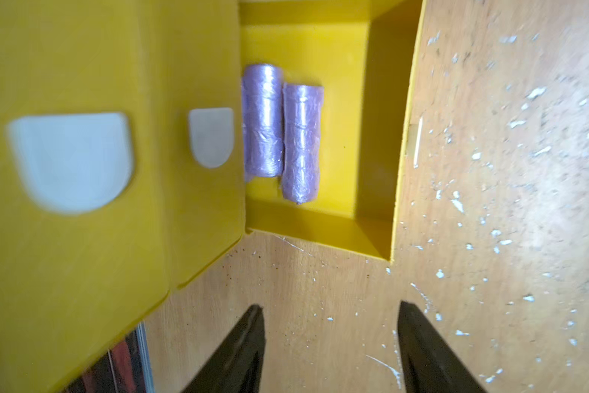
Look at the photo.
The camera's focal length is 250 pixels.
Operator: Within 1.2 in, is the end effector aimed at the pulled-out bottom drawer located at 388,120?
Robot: Nope
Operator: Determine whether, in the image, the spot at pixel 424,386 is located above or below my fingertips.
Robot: Below
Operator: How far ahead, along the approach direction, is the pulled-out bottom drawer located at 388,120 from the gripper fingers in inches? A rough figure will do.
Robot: Approximately 7 in
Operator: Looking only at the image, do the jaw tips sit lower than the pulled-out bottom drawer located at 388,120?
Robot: Yep
